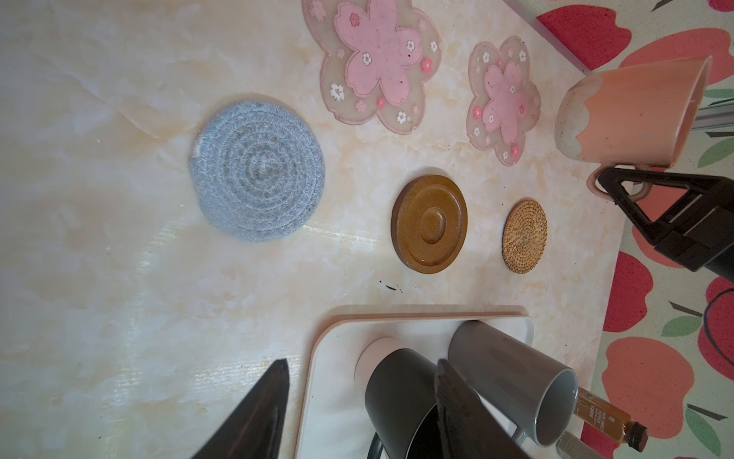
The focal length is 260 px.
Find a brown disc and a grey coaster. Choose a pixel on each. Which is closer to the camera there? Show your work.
Brown disc: pixel (429, 211), depth ≈ 30.1 cm
Grey coaster: pixel (256, 158), depth ≈ 21.1 cm
Depths: 21.1 < 30.1
Closer to the camera: grey coaster
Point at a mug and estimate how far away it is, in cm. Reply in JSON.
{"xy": [526, 383], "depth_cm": 26.5}
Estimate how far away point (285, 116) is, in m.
0.217
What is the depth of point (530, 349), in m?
0.294
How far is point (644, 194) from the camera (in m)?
0.255
